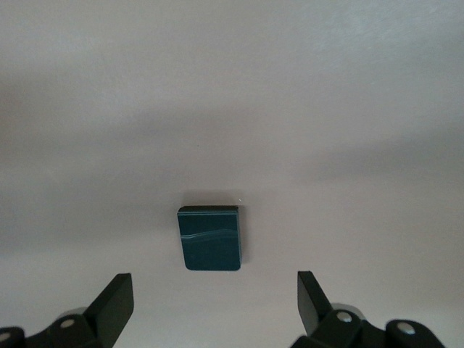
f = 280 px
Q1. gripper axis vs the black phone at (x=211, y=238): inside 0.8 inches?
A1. No

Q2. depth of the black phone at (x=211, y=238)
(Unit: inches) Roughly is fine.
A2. About 13 inches from the camera.

